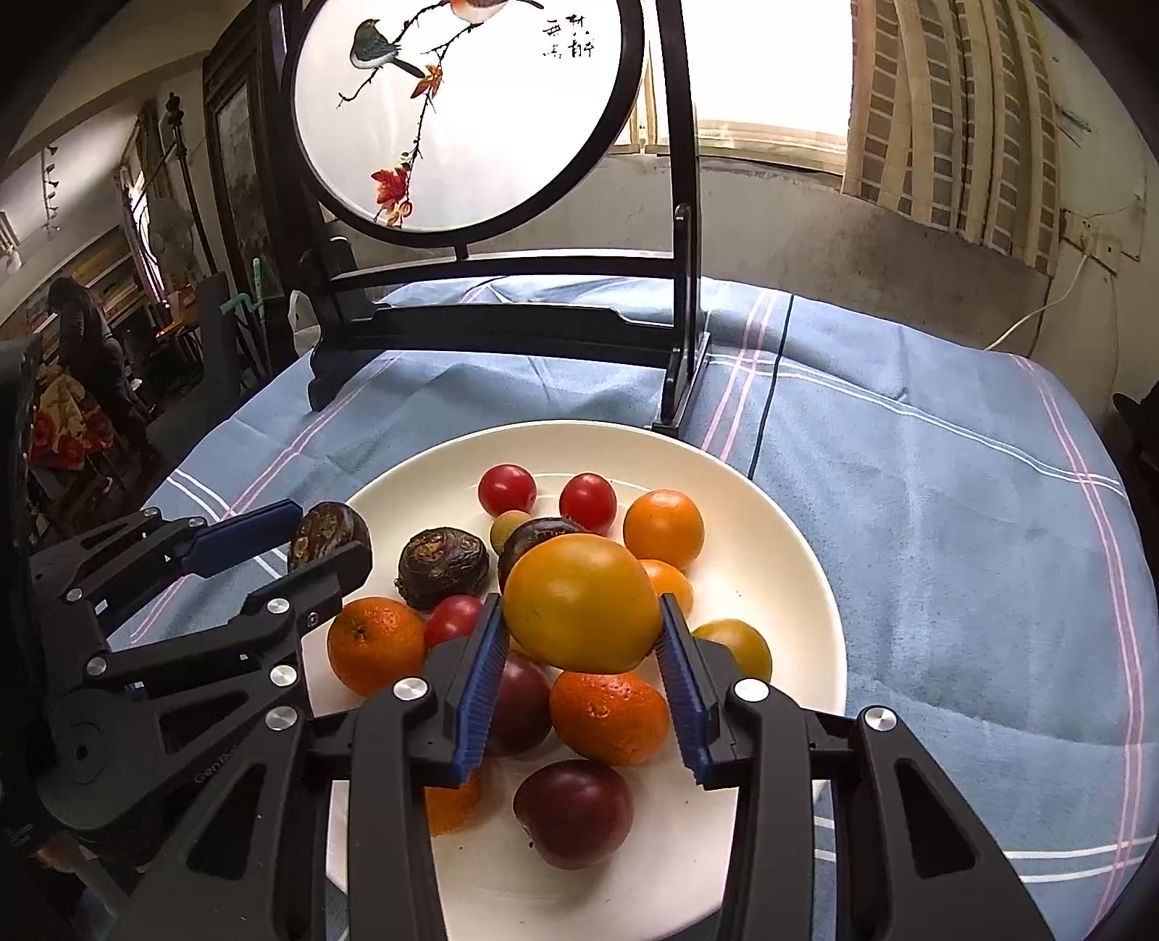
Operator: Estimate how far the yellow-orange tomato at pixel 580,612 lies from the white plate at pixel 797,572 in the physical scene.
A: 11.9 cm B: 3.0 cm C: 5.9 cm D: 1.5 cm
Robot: A
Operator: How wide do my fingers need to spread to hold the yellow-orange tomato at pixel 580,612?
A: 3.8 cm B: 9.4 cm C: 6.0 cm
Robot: A
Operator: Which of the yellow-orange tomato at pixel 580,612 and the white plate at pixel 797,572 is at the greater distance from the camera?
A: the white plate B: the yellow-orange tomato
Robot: A
